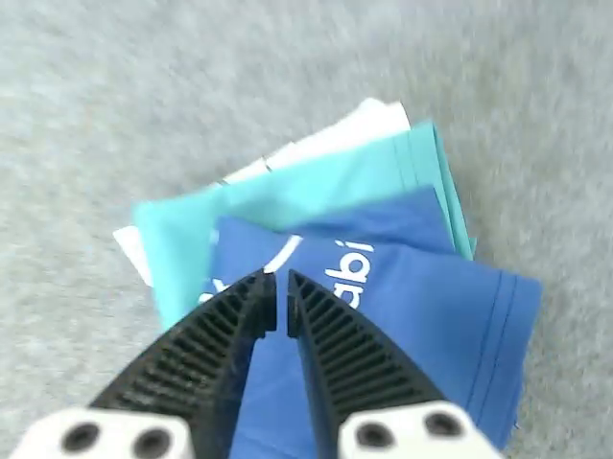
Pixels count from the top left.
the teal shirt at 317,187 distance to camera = 9in.
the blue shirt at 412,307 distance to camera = 8in.
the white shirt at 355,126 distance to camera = 9in.
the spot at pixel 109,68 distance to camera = 10in.
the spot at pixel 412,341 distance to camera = 8in.
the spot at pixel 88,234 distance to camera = 10in.
